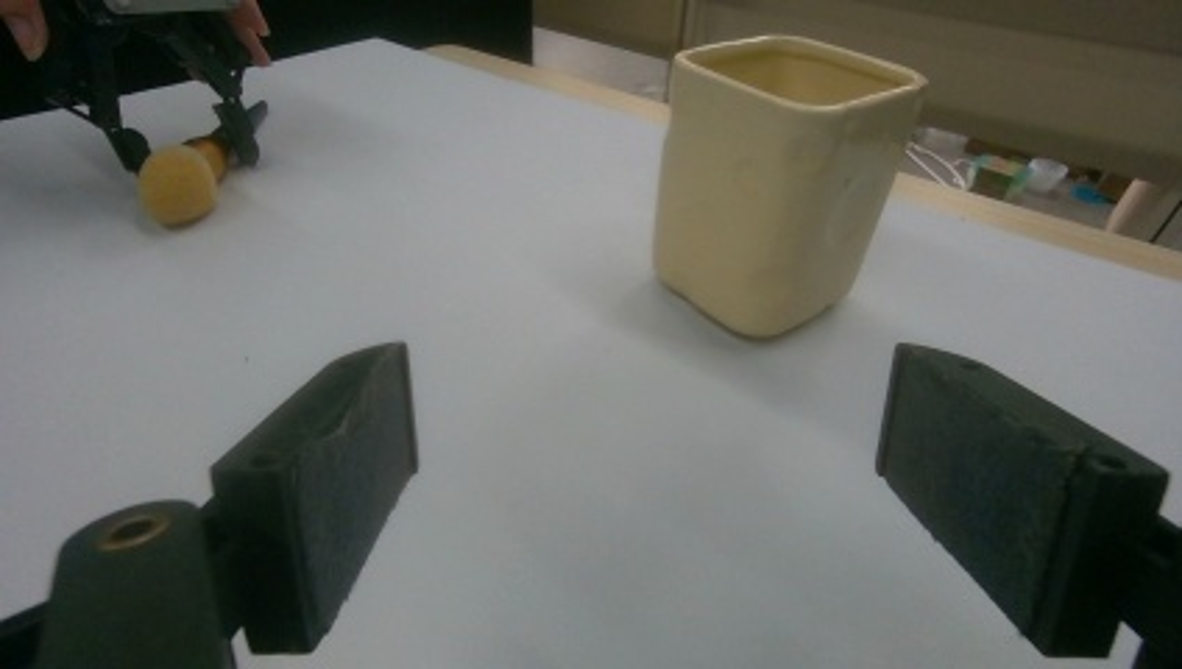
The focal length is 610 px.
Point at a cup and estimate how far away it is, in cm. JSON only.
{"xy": [793, 110], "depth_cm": 21.0}
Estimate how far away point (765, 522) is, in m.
0.21
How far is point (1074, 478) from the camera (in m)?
0.07
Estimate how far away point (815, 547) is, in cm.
19.9
